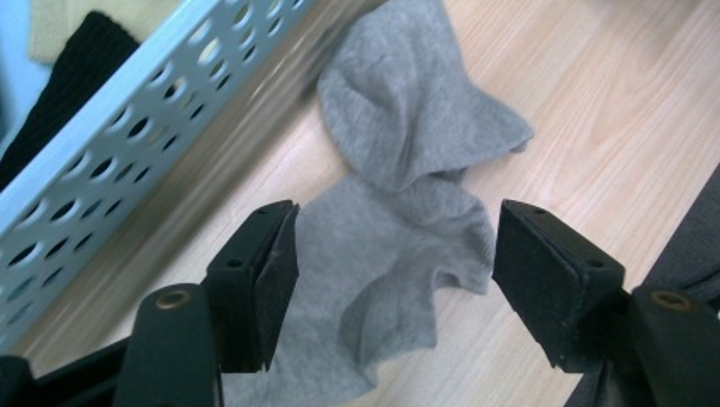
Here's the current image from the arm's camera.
[request] distance camera the point near 398,221
Use centimeters. Answer in a sentence.
[reply] The camera sees the point near 398,221 at a depth of 16.7cm.
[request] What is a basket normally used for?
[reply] Holding or storing things
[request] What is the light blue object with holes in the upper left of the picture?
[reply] A plastic basket
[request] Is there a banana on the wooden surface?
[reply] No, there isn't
